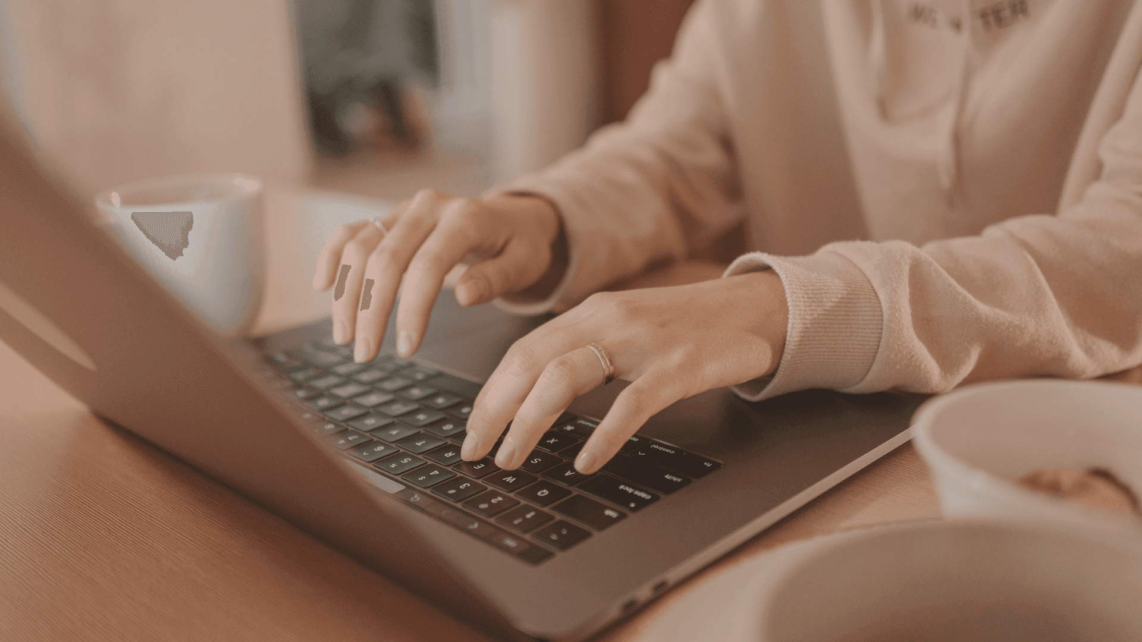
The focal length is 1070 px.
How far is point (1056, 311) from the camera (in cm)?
57.0
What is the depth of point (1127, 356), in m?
0.592
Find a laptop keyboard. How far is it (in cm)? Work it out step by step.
Position in the image: (474, 493)
Edges: (269, 359), (639, 510)
Apparent size = sqrt((639 - 269)**2 + (510 - 359)**2) = 400 px
Physical size ~ 18.6 cm
Distance from the camera = focal length * physical size / apparent size = 1070 * 18.6 / 400 = 49.8 cm
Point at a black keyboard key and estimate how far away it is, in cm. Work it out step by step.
Position in the image: (674, 458)
Edges: (631, 449), (719, 467)
Apparent size = sqrt((719 - 631)**2 + (467 - 449)**2) = 90 px
Physical size ~ 4.2 cm
Distance from the camera = focal length * physical size / apparent size = 1070 * 4.2 / 90 = 49.9 cm
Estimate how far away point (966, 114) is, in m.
0.848
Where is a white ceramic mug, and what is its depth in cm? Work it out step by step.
Position in the image: (197, 241)
Edges: (129, 183), (260, 299)
Apparent size = sqrt((260 - 129)**2 + (299 - 183)**2) = 175 px
Physical size ~ 10.8 cm
Distance from the camera = focal length * physical size / apparent size = 1070 * 10.8 / 175 = 66.0 cm
